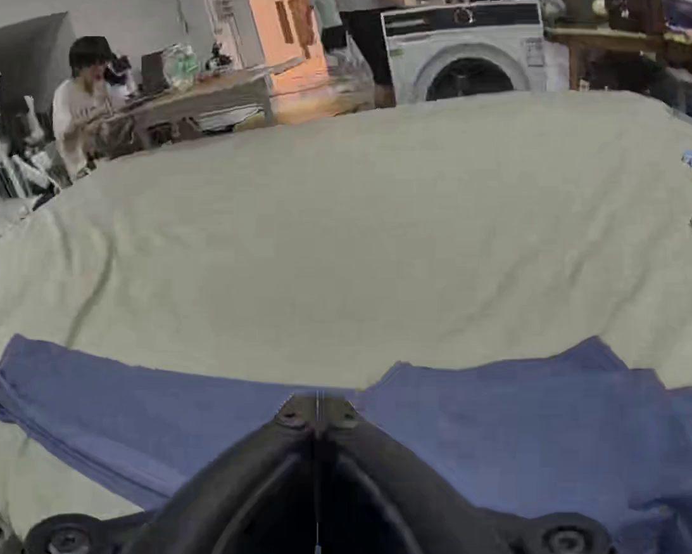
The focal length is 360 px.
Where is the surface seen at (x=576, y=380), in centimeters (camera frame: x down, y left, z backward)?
(7.5, -16.1, -21.5)

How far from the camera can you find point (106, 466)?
217mm

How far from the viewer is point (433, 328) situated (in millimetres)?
298

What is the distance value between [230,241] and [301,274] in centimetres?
15.0

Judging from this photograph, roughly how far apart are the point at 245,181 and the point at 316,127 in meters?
0.369

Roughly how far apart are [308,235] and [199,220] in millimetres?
220

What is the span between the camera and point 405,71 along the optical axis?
1162mm

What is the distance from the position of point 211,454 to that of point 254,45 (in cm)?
668.3

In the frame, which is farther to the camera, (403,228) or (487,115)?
(487,115)

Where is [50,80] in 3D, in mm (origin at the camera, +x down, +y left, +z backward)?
(-2788, 4300, -3492)

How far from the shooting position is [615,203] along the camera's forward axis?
14.79 inches

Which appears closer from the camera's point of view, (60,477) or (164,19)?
(60,477)

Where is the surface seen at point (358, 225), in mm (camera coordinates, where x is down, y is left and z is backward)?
(-64, -16, -449)

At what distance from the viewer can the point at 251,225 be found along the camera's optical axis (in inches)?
19.75

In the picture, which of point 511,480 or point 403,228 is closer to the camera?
point 511,480

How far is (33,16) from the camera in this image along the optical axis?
241.4 cm

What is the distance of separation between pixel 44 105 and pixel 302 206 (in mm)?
5955

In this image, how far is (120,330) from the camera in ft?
1.178

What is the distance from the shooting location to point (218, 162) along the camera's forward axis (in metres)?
0.817

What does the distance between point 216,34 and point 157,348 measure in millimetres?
6252

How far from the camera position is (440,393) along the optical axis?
237 mm

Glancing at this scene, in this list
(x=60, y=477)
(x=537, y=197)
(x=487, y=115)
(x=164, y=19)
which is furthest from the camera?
(x=164, y=19)

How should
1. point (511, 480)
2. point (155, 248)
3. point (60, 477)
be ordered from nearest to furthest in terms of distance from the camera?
point (511, 480)
point (60, 477)
point (155, 248)
